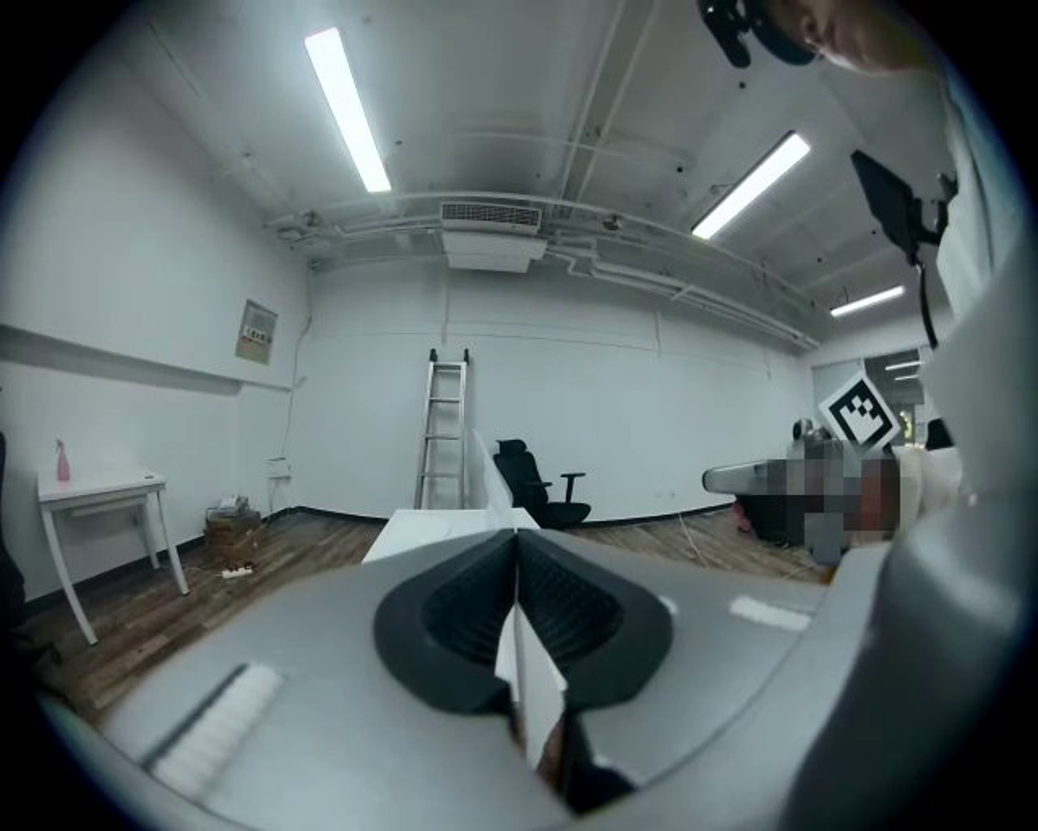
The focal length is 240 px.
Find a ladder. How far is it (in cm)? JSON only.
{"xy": [433, 430], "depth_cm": 229.1}
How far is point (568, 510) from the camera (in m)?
1.86
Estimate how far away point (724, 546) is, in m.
1.69
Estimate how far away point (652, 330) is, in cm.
257.9
